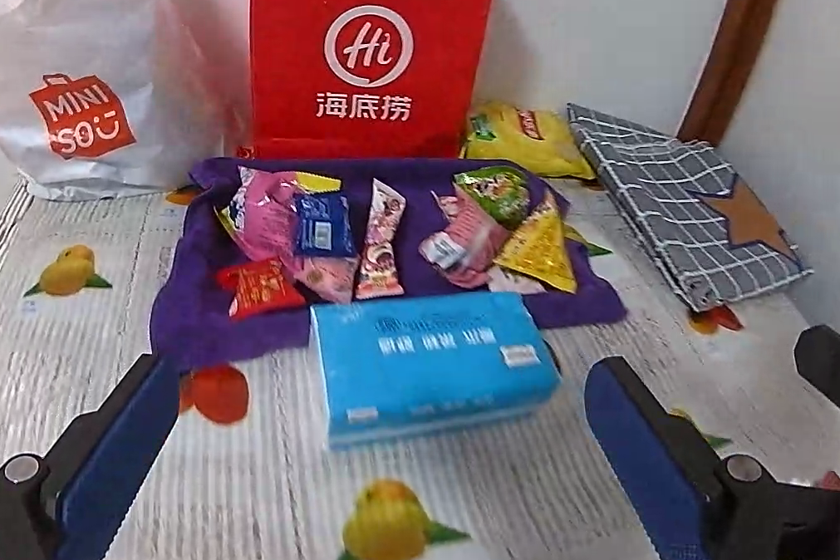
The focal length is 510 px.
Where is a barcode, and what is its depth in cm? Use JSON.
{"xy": [518, 354], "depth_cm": 32.2}
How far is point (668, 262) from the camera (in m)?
0.476
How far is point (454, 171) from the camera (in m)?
0.548
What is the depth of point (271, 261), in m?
0.402
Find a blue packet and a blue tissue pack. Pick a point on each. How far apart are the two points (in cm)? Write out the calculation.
Blue packet: pixel (319, 215), depth ~ 41.9 cm
Blue tissue pack: pixel (407, 365), depth ~ 30.7 cm
Gap across the image ~ 11.5 cm
Depth gap = 41.9 - 30.7 = 11.2 cm
Total distance = sqrt(gap across the image**2 + depth gap**2) = sqrt(11.5**2 + 11.2**2) = 16.1 cm
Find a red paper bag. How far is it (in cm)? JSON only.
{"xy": [365, 13], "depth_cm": 44.9}
